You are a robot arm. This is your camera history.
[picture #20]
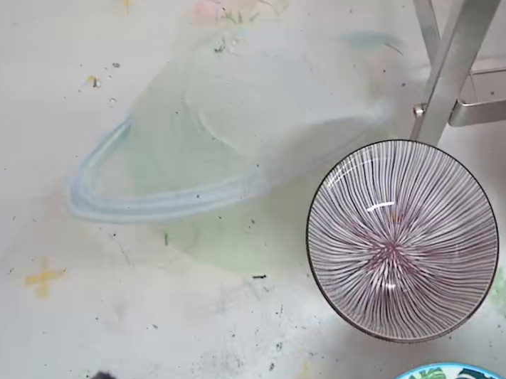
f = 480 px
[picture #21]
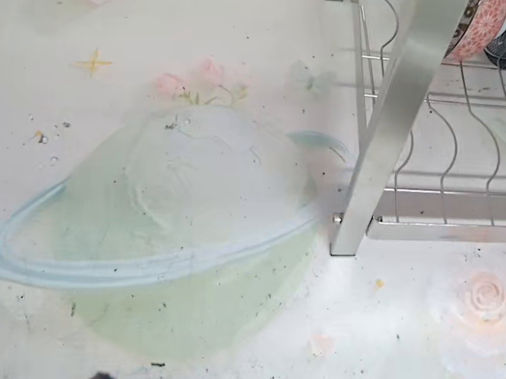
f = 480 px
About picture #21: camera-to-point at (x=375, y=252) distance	0.380 m
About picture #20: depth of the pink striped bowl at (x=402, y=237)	0.318 m
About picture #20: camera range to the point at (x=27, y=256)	0.369 m
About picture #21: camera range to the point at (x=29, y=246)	0.395 m
